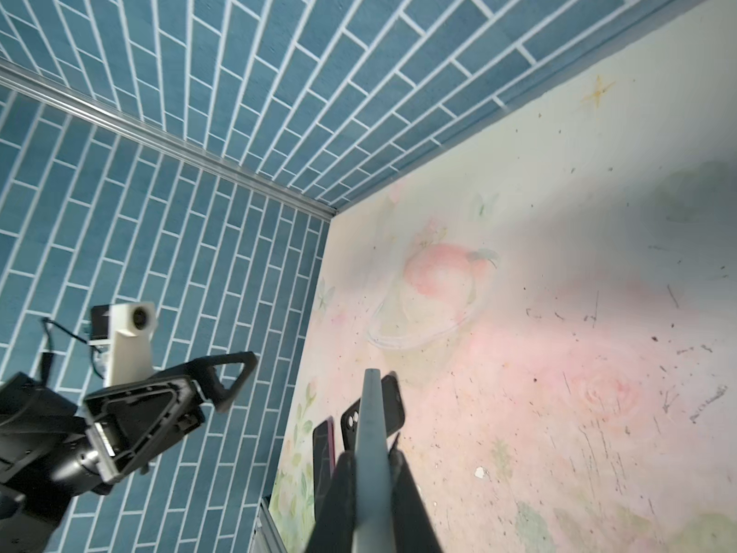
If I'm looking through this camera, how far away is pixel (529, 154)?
The depth is 368 millimeters.

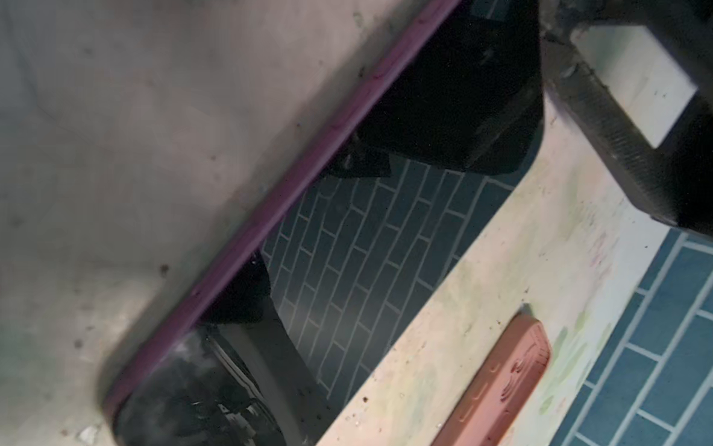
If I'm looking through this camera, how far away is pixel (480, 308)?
The depth is 201 millimeters.

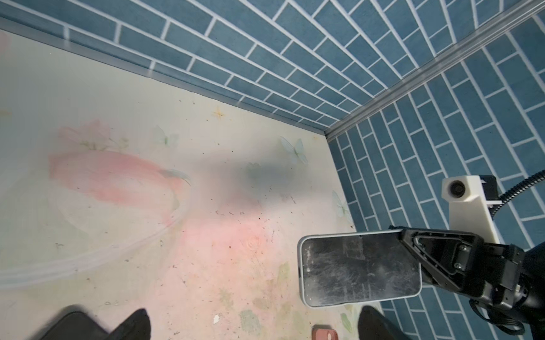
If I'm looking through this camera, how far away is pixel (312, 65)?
The depth is 537 millimeters.

